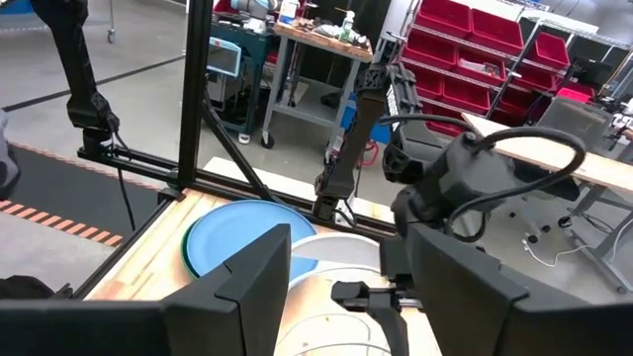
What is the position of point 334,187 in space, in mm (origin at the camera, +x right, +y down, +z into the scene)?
(38, 16, 733)

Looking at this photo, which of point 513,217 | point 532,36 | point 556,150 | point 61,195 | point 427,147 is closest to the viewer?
point 427,147

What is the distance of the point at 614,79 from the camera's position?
3.833 metres

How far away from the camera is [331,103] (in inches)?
122.02

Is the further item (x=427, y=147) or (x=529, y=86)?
(x=529, y=86)

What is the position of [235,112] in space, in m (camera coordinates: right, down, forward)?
(-0.737, -0.612, 2.863)

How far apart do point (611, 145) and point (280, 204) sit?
11.365 feet

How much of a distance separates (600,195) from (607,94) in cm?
146.9

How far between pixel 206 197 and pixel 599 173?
265.0cm

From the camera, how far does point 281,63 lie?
2.564m

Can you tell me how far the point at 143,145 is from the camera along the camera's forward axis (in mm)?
2323

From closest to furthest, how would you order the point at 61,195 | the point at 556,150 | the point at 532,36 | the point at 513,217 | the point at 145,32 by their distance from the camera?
the point at 61,195, the point at 556,150, the point at 513,217, the point at 532,36, the point at 145,32

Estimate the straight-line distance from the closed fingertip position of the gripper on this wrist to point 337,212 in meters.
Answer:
0.712

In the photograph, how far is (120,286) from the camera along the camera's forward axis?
544mm

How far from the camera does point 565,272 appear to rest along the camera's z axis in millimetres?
2484

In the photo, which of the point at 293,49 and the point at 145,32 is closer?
the point at 293,49

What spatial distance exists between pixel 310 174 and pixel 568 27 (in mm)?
4028

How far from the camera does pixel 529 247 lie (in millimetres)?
2644

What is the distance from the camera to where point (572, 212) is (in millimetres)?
3164

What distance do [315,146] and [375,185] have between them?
2.272 feet

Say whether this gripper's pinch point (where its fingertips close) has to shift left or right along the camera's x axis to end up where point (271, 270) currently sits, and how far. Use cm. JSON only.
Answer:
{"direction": "left", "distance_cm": 2.2}

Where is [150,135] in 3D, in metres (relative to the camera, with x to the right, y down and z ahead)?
(-1.298, -0.345, 2.465)

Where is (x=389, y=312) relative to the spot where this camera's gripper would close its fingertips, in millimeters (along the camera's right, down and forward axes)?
(58, 109, 197)

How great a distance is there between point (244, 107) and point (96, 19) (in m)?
2.768

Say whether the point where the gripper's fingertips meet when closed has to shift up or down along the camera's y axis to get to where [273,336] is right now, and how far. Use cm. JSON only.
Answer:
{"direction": "down", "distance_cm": 2.3}

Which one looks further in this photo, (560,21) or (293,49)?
(560,21)

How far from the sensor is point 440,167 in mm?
315
